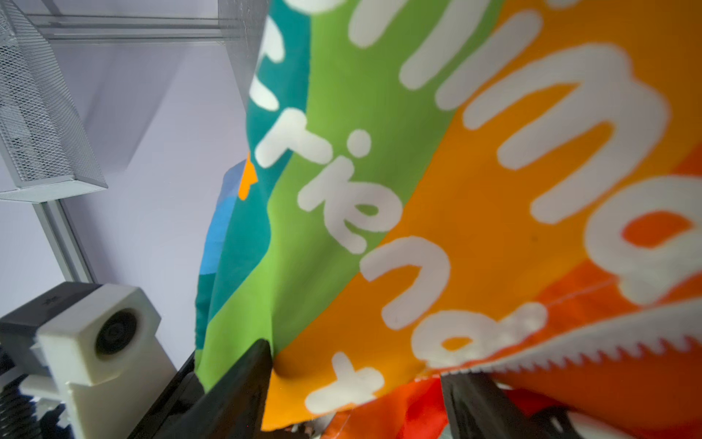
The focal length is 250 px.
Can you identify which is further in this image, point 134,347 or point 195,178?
point 195,178

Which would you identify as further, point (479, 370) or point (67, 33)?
point (67, 33)

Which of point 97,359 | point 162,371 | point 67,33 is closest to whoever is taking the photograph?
point 97,359

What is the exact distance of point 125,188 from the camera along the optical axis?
0.507 meters

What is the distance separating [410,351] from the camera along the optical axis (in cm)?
7.6

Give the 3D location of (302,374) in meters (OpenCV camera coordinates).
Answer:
(-0.019, 0.054, 0.088)

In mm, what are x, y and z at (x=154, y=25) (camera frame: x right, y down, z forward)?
(-415, -360, 507)

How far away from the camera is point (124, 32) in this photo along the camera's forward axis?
488mm

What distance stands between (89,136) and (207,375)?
625 mm

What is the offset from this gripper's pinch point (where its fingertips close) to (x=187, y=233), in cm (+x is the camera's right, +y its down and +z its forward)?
(-37.6, -0.5, 45.8)

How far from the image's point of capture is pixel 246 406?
76mm

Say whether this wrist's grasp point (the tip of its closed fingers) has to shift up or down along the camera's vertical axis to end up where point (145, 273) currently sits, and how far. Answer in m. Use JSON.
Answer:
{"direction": "down", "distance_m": 0.073}

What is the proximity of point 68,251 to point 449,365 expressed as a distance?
676 mm

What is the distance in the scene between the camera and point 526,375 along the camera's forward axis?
70 millimetres

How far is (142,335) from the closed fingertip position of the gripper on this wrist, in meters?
0.094

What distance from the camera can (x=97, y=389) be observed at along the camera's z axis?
9.3 cm

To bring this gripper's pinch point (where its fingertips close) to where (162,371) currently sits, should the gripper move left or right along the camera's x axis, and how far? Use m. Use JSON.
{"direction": "left", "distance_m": 0.096}

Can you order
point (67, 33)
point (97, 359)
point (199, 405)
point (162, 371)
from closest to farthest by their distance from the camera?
point (199, 405)
point (97, 359)
point (162, 371)
point (67, 33)

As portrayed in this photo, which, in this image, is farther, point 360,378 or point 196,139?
point 196,139

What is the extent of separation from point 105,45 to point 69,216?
0.319 m

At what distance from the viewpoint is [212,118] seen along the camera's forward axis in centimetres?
56.2

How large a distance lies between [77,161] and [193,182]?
0.186 meters

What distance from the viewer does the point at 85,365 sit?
88 mm

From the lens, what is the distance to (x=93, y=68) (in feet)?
1.576

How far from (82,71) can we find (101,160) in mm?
160

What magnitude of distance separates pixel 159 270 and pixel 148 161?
0.220 meters

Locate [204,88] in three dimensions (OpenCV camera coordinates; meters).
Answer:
(-0.338, -0.259, 0.552)
